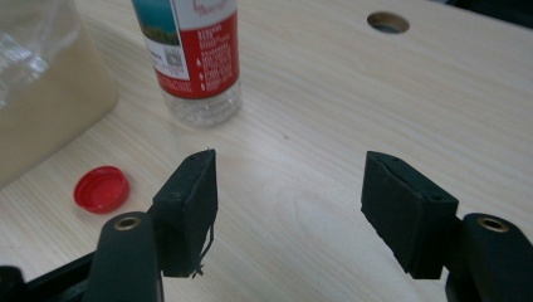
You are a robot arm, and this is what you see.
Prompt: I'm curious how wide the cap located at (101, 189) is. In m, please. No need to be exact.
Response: 0.04

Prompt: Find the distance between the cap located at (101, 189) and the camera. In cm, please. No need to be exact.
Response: 19

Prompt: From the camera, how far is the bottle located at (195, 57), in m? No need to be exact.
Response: 0.17

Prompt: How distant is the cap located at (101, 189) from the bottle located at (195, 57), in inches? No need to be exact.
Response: 5

